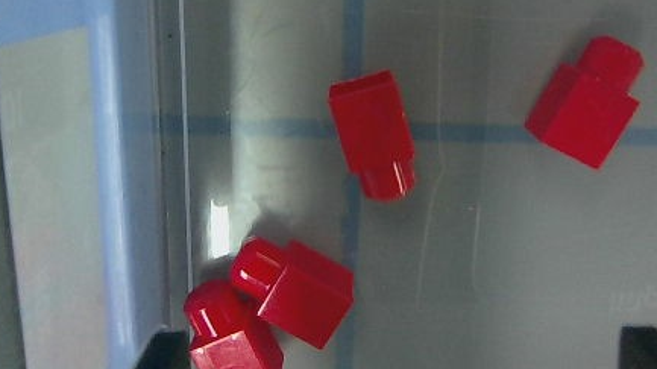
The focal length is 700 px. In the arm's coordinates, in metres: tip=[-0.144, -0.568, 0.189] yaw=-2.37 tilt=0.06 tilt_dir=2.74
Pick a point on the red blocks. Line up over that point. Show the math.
Red blocks: pixel (372, 128)
Spot straight below the gripper: (367, 163)
Offset right in the picture ≈ 0.002 m
Offset up in the picture ≈ 0.016 m
Picture right, in the arm's axes = (cos(yaw), sin(yaw)) = (cos(-2.37), sin(-2.37)) = (-0.717, -0.697)
Picture up, in the arm's axes = (-sin(yaw), cos(yaw)) = (0.697, -0.717)
Move = offset right · picture right + offset up · picture up = 0.002 · (-0.717, -0.697) + 0.016 · (0.697, -0.717) = (0.010, -0.013) m
New position = tip + move = (-0.144, -0.568) + (0.010, -0.013) = (-0.134, -0.581) m
Length of the move = √(0.010² + (-0.013)²) = 0.016 m
Lined up before moving (within 0.02 m)? 0.016 < 0.02, so yes
